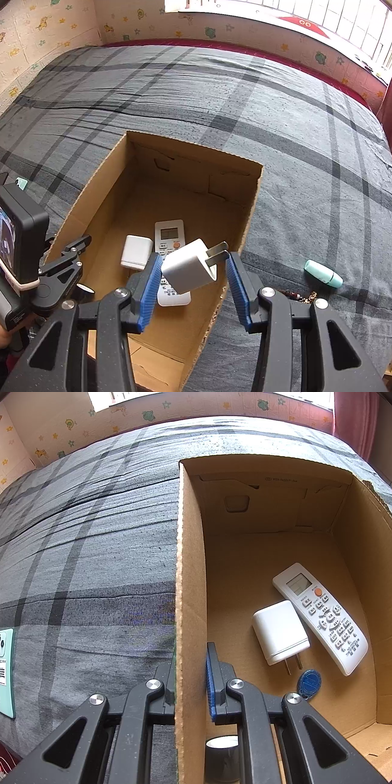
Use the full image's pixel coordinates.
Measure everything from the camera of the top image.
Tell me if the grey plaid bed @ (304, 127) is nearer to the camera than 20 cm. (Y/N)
N
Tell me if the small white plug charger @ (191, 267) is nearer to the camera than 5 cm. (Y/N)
N
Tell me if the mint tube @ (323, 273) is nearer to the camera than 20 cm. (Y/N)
N
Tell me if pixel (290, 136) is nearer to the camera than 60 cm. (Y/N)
Y
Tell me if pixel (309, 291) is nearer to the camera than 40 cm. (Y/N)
Y
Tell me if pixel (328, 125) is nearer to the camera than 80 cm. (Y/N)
Y
